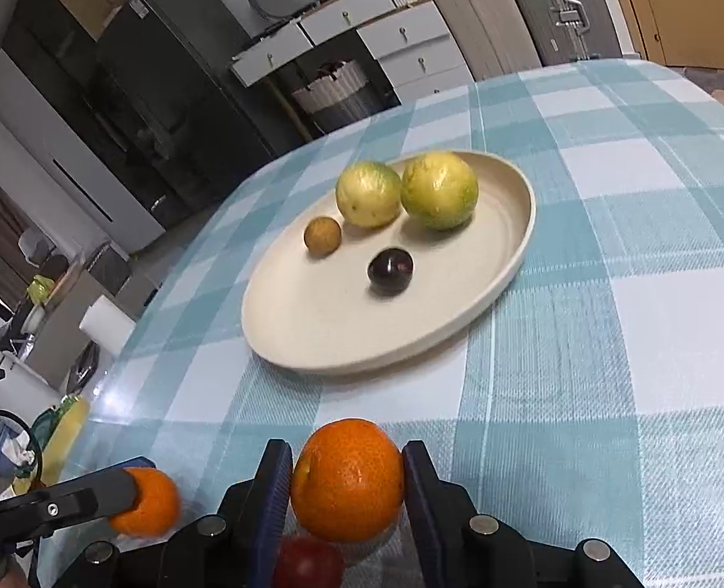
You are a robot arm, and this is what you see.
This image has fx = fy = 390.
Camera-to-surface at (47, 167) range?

around 235.4 centimeters

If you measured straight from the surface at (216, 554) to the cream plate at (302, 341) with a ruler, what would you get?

around 17.3 centimeters

